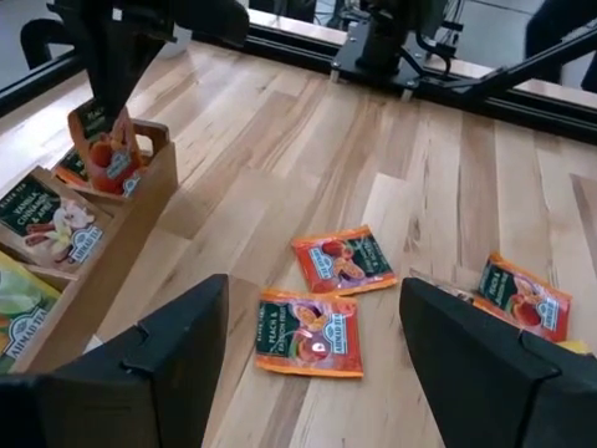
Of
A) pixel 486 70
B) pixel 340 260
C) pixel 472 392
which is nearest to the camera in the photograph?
pixel 472 392

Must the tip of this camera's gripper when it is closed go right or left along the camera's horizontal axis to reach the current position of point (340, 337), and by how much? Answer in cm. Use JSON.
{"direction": "right", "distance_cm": 2.3}

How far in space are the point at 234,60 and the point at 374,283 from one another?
426mm

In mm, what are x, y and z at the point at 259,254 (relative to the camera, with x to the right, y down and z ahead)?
(-34, 26, 343)

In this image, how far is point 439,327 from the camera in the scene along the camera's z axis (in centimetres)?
8.6

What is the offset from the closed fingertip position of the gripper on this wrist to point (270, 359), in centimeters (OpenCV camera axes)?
(-2.6, 7.2, 16.3)

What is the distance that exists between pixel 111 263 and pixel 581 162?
21.81 inches

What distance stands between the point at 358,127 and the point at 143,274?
0.321 m

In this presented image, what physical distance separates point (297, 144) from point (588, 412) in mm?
429

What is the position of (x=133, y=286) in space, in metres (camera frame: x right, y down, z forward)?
(-0.126, 0.048, 0.303)

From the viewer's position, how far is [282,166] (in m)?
0.433

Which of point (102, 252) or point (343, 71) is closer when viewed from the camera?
point (102, 252)

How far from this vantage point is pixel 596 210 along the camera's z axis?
1.468 ft

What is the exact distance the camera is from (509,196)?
0.446 metres

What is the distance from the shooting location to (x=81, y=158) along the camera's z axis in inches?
11.89

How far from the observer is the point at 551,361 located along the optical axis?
65mm

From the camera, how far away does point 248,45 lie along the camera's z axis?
2.012 feet

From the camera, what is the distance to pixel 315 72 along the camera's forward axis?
0.604 meters

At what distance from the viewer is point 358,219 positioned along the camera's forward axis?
38.9 cm

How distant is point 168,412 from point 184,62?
0.595 meters

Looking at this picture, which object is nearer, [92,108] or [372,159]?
[92,108]

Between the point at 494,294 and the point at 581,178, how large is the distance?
26.6 cm

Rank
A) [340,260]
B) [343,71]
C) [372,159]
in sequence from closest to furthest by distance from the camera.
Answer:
[340,260] → [372,159] → [343,71]

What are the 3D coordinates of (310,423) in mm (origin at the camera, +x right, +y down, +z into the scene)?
(7, 125, 251)

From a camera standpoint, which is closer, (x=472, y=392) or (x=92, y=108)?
(x=472, y=392)

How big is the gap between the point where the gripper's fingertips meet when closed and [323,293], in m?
0.213

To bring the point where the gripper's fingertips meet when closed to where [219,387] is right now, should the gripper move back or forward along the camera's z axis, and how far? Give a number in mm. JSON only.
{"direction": "forward", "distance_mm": 149}
